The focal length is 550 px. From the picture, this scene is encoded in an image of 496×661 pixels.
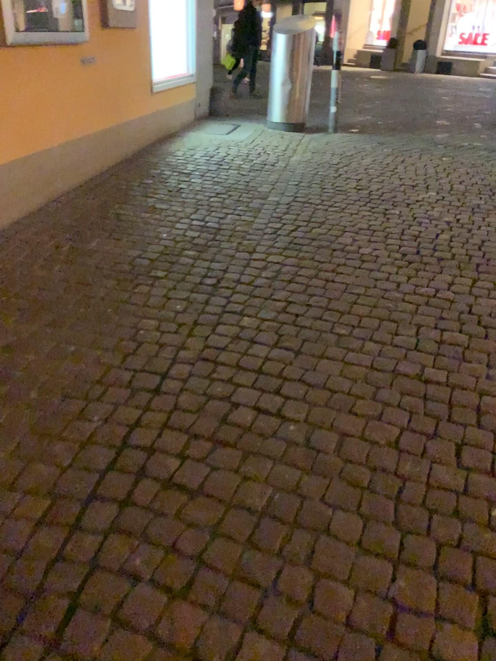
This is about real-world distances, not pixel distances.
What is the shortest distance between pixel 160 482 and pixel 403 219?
293 cm

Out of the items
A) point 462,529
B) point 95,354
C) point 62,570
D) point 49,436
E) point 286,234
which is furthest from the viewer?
point 286,234

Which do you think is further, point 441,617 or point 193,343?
point 193,343

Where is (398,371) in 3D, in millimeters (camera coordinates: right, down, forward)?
(612, 197, 2221)

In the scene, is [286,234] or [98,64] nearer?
[286,234]

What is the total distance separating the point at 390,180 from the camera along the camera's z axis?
486cm

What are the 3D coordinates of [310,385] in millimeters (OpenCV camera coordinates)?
(247, 241, 2145)

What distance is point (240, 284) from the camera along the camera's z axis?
296 cm

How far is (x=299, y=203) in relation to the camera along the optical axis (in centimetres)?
425

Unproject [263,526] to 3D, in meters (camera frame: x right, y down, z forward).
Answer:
(0.05, 0.57, 1.54)

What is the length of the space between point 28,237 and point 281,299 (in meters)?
1.68

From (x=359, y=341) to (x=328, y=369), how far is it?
0.28 m

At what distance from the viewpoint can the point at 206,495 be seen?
165cm

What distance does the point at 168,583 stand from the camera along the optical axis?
1.38m

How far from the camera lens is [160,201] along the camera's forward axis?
413 centimetres

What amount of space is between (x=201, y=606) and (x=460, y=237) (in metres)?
3.01

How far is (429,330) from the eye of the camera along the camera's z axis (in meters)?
2.51

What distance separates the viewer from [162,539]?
4.94 feet

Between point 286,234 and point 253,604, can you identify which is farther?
point 286,234

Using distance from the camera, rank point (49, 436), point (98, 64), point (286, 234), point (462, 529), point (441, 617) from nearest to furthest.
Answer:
point (441, 617)
point (462, 529)
point (49, 436)
point (286, 234)
point (98, 64)

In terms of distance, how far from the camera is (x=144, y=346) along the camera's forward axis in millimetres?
2381

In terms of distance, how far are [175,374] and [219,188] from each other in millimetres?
2658

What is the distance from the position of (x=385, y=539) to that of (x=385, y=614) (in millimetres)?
221
